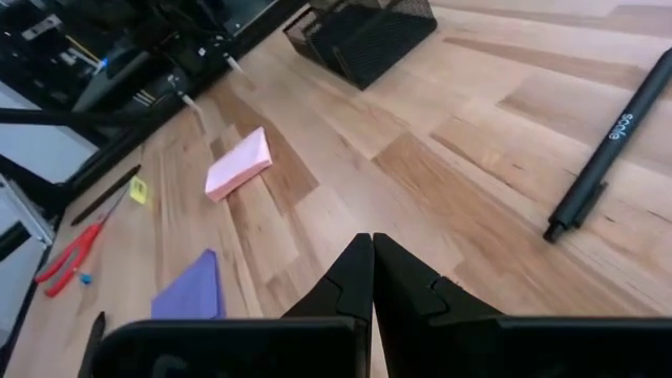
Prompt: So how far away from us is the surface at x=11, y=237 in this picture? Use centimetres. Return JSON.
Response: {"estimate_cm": 61.1}

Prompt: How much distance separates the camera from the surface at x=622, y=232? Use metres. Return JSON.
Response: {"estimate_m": 0.159}

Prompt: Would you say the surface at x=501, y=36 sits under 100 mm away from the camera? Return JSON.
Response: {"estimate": false}

